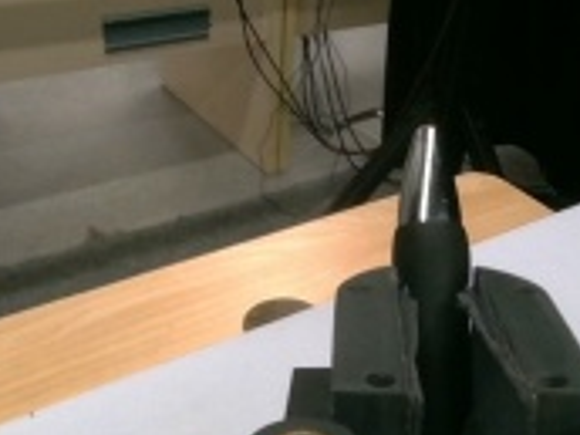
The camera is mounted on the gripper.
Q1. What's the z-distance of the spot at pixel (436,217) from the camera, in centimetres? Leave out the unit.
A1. 9.5

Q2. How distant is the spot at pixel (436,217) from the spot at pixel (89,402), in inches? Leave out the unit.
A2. 11.2

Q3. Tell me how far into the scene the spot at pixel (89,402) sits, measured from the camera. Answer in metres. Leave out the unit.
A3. 0.342

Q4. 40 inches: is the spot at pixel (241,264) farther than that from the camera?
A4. no

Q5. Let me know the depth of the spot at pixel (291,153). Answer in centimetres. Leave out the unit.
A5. 181.7

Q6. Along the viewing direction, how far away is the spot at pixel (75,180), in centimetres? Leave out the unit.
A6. 166.9

